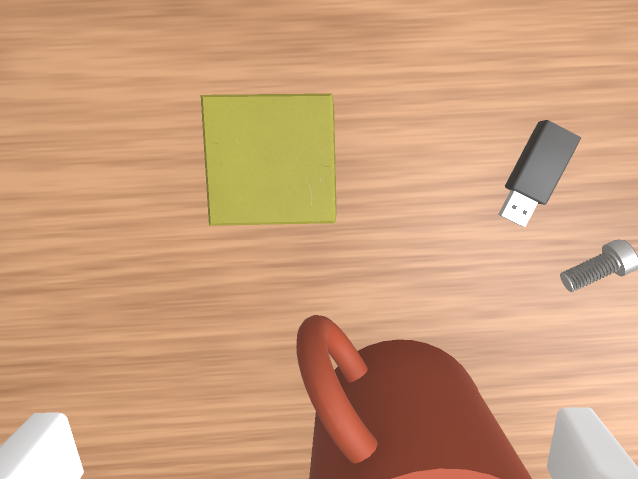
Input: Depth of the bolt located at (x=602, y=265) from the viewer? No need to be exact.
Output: 0.20 m
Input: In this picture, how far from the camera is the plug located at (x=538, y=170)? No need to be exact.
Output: 0.20 m
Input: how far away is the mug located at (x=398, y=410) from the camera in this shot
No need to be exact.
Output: 0.16 m
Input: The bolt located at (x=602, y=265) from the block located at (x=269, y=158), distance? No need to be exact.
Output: 0.15 m
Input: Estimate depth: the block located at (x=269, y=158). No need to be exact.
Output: 0.17 m
